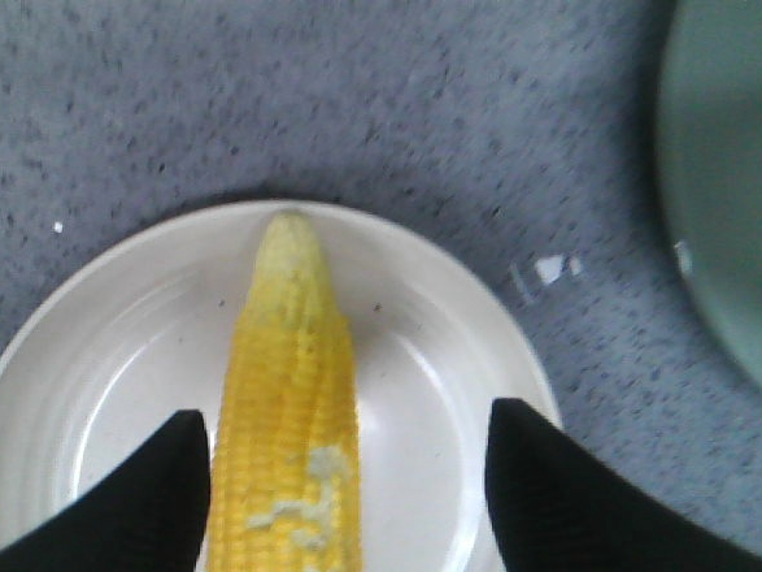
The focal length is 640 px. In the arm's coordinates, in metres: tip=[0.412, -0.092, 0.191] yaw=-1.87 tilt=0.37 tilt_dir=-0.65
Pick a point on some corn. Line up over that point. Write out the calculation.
Corn: pixel (286, 558)
Going straight down, the gripper lands at: (315, 381)
Error right in the image ~ -0.008 m
Error up in the image ~ -0.048 m
Image right, in the arm's axes = (cos(yaw), sin(yaw)) = (cos(-1.87), sin(-1.87)) = (-0.295, -0.956)
Image up, in the arm's axes = (-sin(yaw), cos(yaw)) = (0.956, -0.295)
Move = error right * image right + error up * image up = -0.008 * (-0.295, -0.956) + (-0.048) * (0.956, -0.295) = (-0.044, 0.022) m
Goal = tip + move = (0.412, -0.092) + (-0.044, 0.022) = (0.368, -0.070) m
Length of the move = sqrt((-0.044)**2 + 0.022**2) = 0.049 m
Already lined up (within 0.02 m)? 0.049 >= 0.02, so no
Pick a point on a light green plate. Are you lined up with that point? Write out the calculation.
Light green plate: pixel (718, 98)
Going straight down, the gripper lands at: (315, 381)
Error right in the image ~ 0.132 m
Error up in the image ~ 0.089 m
Image right, in the arm's axes = (cos(yaw), sin(yaw)) = (cos(-1.87), sin(-1.87)) = (-0.295, -0.956)
Image up, in the arm's axes = (-sin(yaw), cos(yaw)) = (0.956, -0.295)
Move = error right * image right + error up * image up = 0.132 * (-0.295, -0.956) + 0.089 * (0.956, -0.295) = (0.046, -0.152) m
Goal = tip + move = (0.412, -0.092) + (0.046, -0.152) = (0.458, -0.244) m
Length of the move = sqrt(0.046**2 + (-0.152)**2) = 0.159 m
Lined up (within 0.02 m)? 0.159 >= 0.02, so no
